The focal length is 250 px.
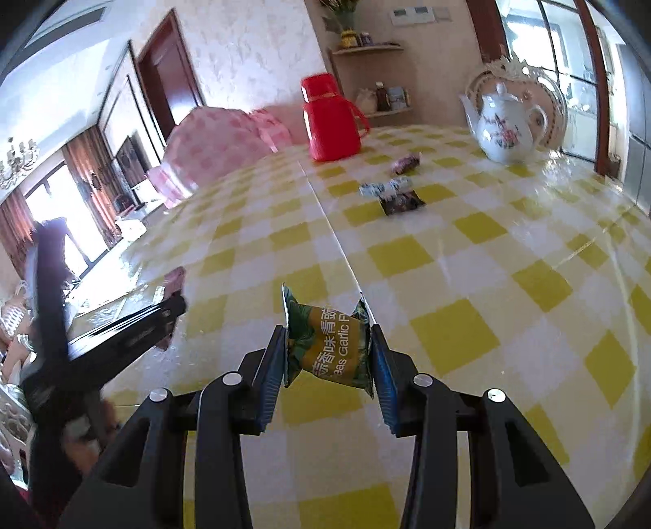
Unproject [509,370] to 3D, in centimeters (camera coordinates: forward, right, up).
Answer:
(13.1, 12.9, -7.0)

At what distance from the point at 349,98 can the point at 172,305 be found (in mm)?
1253

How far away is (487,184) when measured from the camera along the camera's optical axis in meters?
0.329

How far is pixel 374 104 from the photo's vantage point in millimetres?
1047

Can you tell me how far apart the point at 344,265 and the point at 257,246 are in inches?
5.69

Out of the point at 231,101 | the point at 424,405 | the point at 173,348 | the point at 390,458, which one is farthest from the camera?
the point at 231,101

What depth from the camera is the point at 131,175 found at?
9.281ft

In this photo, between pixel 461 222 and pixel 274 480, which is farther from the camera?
pixel 461 222

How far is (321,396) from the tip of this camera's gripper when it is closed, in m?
0.061

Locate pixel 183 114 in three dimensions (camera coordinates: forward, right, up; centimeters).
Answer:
(166.8, -128.6, 139.8)

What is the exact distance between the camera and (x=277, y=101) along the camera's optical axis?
113.3 centimetres

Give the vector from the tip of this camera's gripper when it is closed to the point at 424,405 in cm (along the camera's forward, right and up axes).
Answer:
(-6.4, 2.9, -0.5)

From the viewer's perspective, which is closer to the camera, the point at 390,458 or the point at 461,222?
the point at 390,458

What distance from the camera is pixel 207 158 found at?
103.7 centimetres

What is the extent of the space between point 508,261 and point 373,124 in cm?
117.1

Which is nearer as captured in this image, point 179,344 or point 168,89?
point 179,344

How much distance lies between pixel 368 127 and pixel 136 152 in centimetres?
333.7

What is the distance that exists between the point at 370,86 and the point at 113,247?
16.704 ft

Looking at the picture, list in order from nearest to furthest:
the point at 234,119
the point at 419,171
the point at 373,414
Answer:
the point at 373,414 → the point at 419,171 → the point at 234,119

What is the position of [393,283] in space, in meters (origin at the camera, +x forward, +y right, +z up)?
(0.229, 0.063, -0.012)

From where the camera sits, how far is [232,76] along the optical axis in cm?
110.6

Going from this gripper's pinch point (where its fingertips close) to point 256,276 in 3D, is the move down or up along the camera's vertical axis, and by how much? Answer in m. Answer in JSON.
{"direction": "up", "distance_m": 0.030}

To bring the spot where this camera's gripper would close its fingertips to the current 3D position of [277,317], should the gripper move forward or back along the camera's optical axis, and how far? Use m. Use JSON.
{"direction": "forward", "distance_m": 0.103}

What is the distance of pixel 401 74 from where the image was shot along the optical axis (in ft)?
3.213

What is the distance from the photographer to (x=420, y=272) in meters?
0.230

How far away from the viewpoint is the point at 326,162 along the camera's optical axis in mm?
590

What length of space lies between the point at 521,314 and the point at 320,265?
21.0cm
